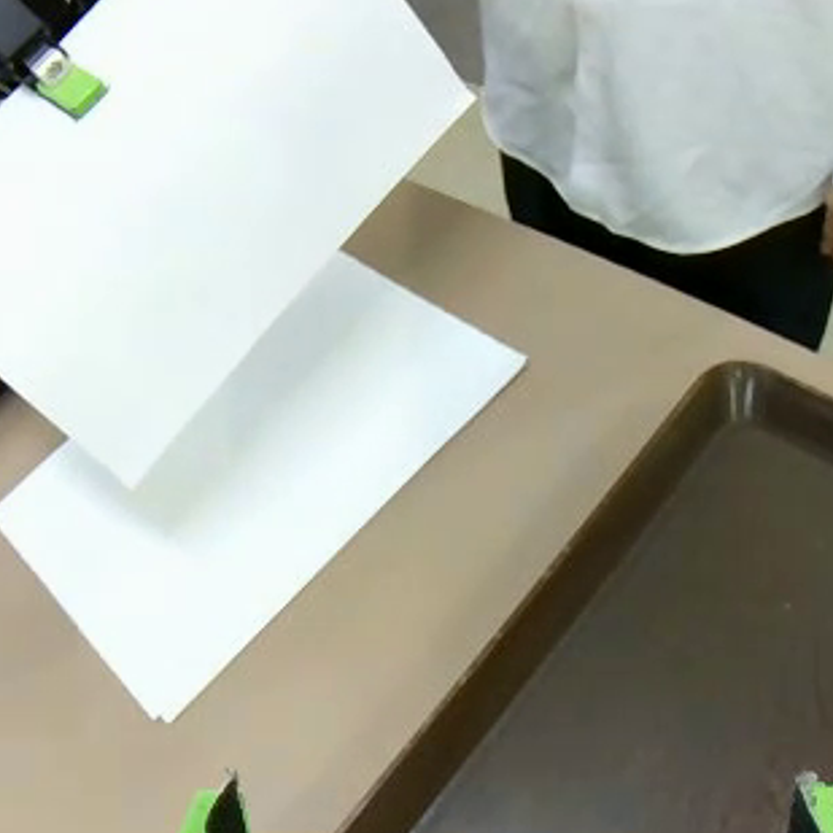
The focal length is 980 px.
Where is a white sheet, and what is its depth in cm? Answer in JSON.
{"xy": [171, 572], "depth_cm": 58.5}
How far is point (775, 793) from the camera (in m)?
0.42
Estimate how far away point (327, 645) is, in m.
0.53
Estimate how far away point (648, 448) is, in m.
0.51
